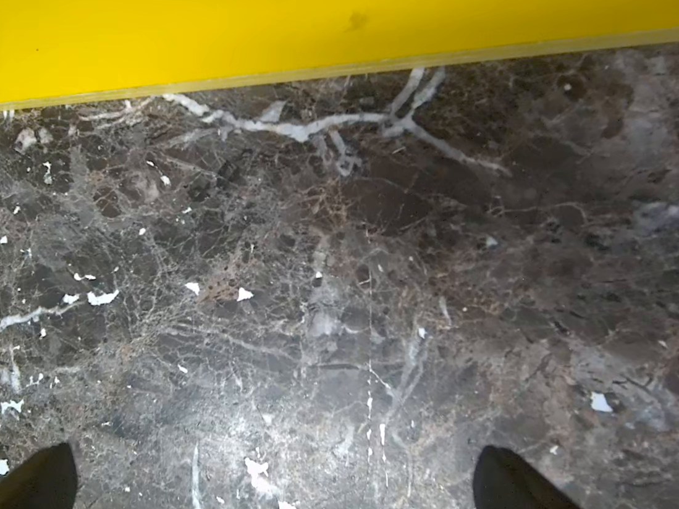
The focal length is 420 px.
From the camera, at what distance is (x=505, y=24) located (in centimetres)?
16.8

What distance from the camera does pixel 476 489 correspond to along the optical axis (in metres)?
0.10

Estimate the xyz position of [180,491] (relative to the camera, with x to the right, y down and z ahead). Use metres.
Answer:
(-0.084, 0.115, 0.211)

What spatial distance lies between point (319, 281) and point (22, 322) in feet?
0.61

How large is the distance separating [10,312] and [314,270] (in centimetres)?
19.2

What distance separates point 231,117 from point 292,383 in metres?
0.12

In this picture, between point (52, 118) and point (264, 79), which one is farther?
point (52, 118)

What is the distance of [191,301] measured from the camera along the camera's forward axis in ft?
0.67

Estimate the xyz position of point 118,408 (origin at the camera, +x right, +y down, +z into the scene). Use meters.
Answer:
(-0.122, 0.079, 0.215)

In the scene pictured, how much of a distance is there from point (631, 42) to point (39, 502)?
0.22 meters

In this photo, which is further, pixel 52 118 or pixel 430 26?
pixel 52 118

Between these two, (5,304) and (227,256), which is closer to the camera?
(227,256)

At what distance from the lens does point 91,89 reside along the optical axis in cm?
19.9

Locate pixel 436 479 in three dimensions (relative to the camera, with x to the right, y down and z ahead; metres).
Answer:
(0.039, 0.089, 0.190)

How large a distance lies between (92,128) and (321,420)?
7.44 inches

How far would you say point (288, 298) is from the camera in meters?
0.20

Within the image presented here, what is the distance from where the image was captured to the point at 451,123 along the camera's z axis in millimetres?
183

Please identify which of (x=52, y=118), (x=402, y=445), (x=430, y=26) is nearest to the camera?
(x=430, y=26)

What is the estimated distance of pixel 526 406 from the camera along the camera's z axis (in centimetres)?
18.4

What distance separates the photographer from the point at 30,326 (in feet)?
0.73

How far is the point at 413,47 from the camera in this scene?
0.17 metres

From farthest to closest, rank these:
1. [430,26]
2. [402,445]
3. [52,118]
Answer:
[52,118]
[402,445]
[430,26]

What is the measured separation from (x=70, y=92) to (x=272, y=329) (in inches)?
6.36
